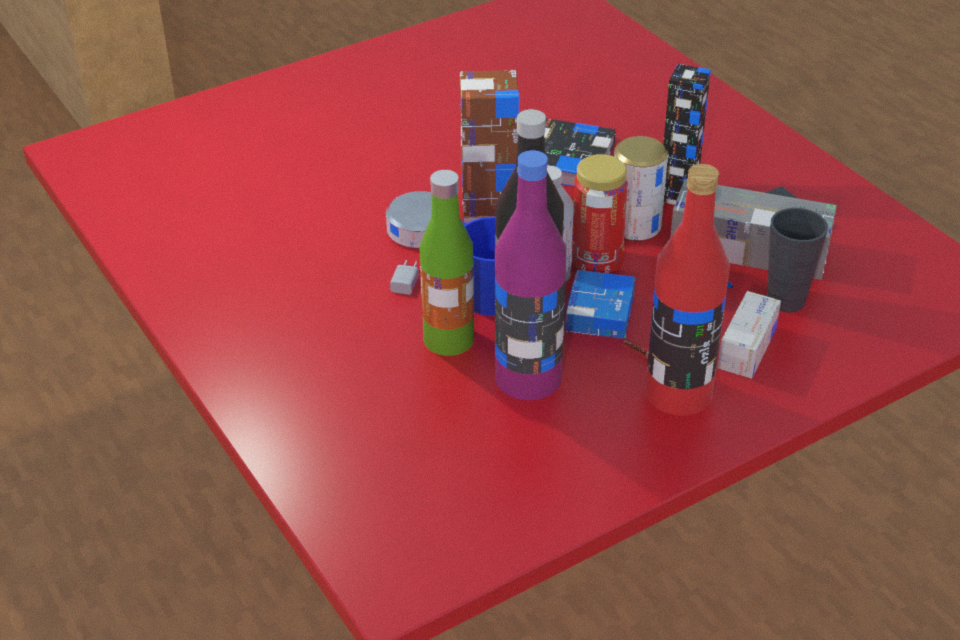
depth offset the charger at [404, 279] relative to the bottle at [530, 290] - 0.24 metres
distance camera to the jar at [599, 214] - 1.72 metres
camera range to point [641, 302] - 1.75 metres
